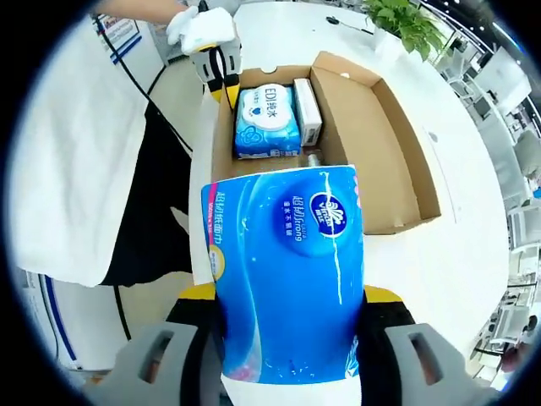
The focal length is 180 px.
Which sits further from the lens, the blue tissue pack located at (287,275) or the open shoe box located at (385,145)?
The more distant is the open shoe box.
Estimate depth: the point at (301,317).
The depth is 3.0 inches.
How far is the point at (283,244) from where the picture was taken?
Looks like 3.2 inches.
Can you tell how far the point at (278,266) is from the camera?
Looks like 3.2 inches.
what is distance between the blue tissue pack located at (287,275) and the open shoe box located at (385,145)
Looks like 10.4 inches.
